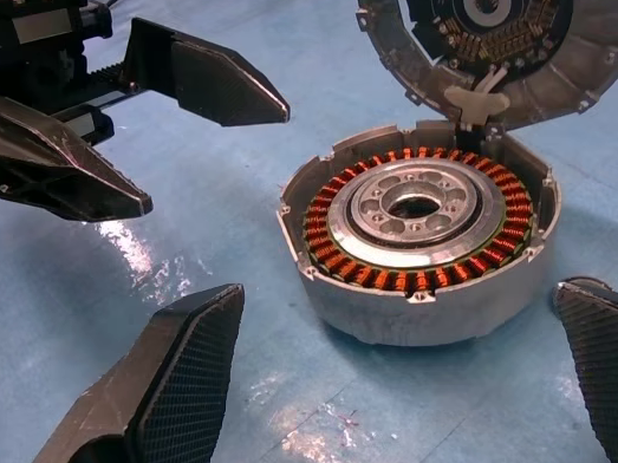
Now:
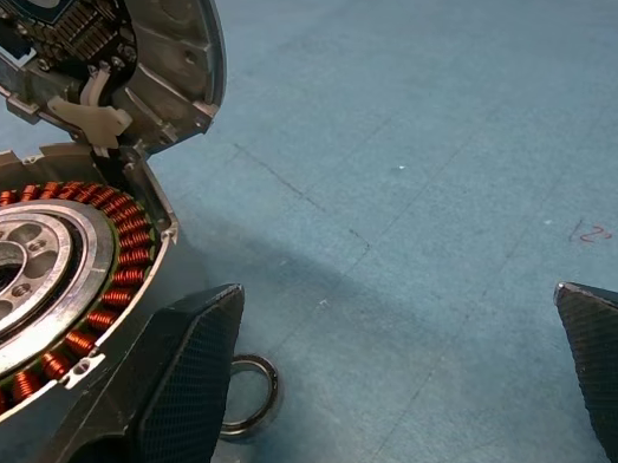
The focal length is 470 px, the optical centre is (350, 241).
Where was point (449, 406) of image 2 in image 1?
out of view
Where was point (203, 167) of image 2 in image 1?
hidden
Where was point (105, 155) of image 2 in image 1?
[468, 129]
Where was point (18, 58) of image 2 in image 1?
[433, 59]
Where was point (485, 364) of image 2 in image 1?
out of view
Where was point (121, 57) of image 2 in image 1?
[525, 59]
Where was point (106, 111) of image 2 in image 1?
[495, 97]
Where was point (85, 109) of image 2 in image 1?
[477, 95]
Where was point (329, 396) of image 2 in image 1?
out of view
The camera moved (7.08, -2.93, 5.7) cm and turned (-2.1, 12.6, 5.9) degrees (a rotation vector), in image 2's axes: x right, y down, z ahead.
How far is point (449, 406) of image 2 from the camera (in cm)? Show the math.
In image 1: out of view, so can't triangulate
Depth ~ 11.0 cm
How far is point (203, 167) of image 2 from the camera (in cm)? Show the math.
In image 1: hidden, so can't triangulate
Depth ~ 18.2 cm
